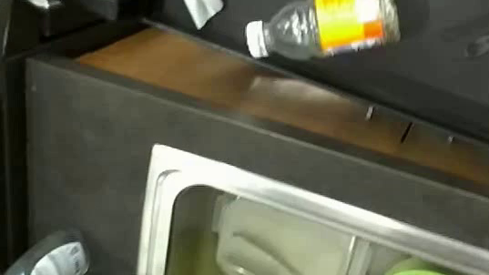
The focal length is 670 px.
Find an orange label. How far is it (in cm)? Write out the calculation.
Location: (351, 27)
Endpoints: (318, 22), (380, 13)
Size in pixels = √((380 - 318)² + (22 - 13)²) = 63 px
Real size ≈ 6.0 cm
Depth = focal length × real size / size in pixels = 670 × 6.0 / 63 = 63.8 cm
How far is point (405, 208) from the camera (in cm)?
71.8
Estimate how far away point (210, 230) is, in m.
0.96
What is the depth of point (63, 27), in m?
0.88
